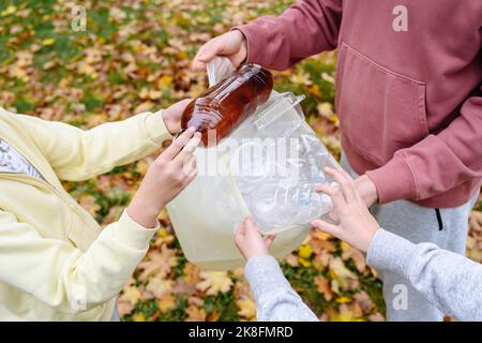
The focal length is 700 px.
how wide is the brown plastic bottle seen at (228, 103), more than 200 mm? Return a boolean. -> False
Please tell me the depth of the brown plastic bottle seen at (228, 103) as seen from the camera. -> 1200 mm.
